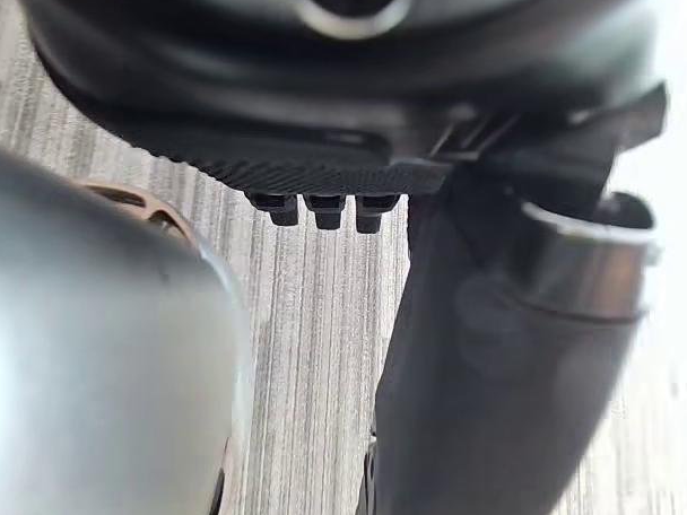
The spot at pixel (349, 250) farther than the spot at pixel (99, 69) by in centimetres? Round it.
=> 61 cm
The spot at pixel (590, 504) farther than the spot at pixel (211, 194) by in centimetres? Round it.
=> 15 cm
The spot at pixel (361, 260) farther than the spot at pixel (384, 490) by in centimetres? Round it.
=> 60 cm
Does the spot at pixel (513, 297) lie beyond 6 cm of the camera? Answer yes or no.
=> No
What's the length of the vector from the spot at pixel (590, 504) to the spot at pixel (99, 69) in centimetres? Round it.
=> 106 cm
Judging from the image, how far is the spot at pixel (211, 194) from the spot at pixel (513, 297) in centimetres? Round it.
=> 58 cm
